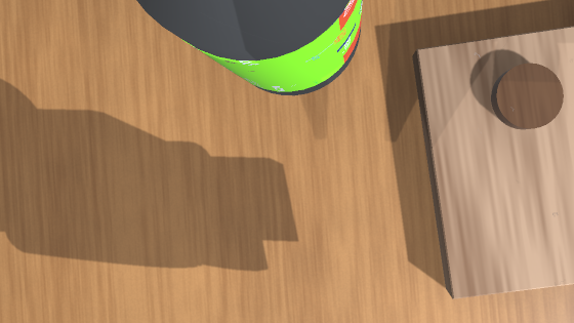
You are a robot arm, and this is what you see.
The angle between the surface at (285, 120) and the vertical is 90 degrees.
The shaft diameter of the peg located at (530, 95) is 2 centimetres.
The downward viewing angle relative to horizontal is 83 degrees.
